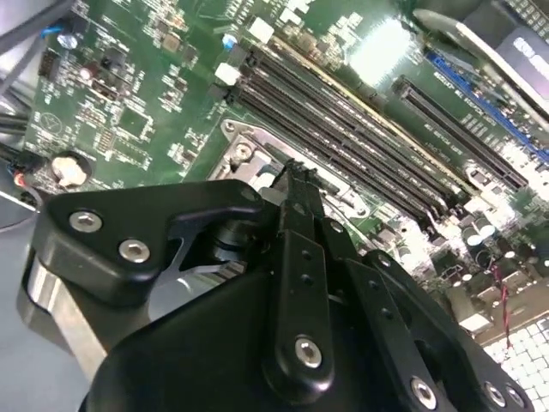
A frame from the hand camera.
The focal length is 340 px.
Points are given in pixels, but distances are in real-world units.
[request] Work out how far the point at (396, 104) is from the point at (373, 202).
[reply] ~60 mm
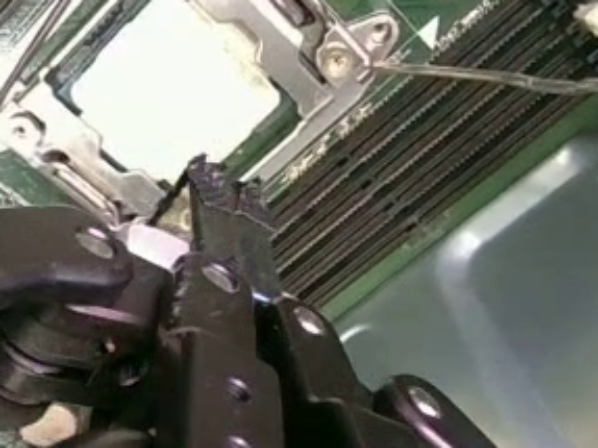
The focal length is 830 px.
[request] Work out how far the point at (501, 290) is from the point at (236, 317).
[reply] ~132 mm
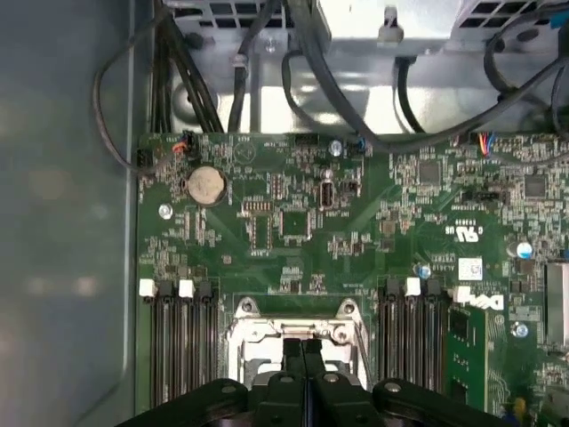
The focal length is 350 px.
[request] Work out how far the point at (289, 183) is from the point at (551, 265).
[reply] ~147 mm
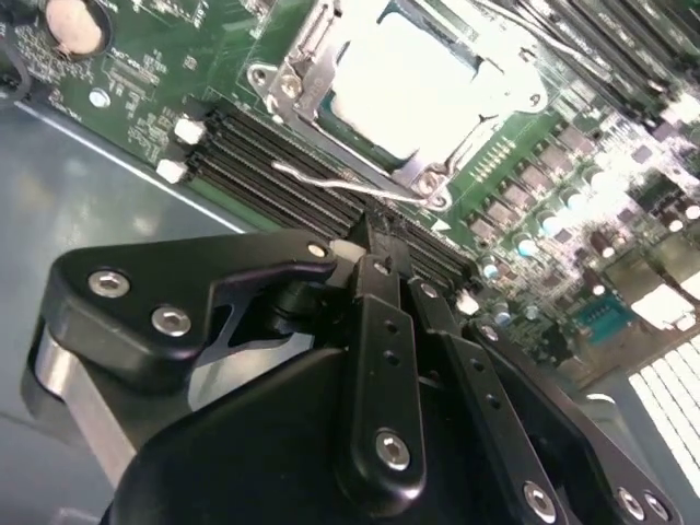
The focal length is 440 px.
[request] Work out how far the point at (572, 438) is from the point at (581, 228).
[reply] ~138 mm
